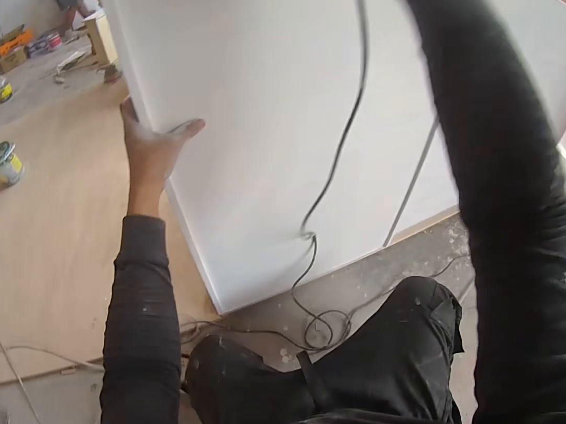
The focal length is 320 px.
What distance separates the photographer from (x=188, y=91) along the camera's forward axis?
36.0 cm

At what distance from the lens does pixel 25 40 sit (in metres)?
2.059

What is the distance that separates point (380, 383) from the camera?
1.630ft

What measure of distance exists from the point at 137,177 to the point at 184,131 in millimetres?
87

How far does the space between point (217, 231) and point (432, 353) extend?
0.476m

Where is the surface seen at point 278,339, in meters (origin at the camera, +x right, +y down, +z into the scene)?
(-0.010, 0.368, 0.880)

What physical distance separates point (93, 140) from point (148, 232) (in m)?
1.223

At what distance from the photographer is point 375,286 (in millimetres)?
982

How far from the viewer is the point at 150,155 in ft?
1.210

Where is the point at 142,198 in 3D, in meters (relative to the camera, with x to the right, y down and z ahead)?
(-0.173, -0.018, 0.369)

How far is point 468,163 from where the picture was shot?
0.215m

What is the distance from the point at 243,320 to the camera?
2.976 ft

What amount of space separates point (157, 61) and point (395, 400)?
61.7 cm

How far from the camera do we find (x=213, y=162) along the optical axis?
1.550 ft

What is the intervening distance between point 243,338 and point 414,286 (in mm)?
504

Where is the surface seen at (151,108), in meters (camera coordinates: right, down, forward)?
(-0.162, -0.131, 0.363)

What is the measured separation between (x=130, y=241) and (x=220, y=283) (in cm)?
40.9

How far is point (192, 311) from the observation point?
0.887 meters
